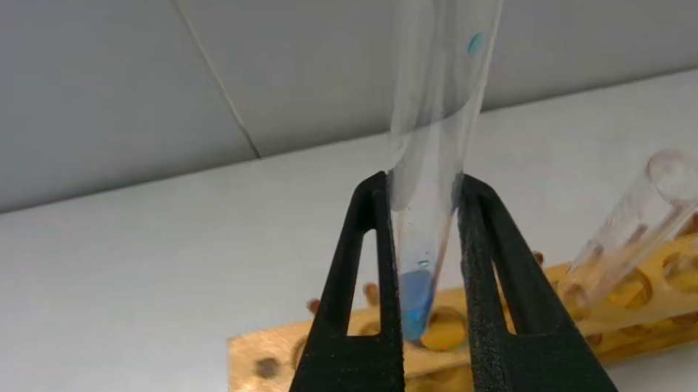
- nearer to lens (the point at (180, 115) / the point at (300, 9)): point at (300, 9)
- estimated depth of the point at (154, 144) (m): 0.402
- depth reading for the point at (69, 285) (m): 0.375
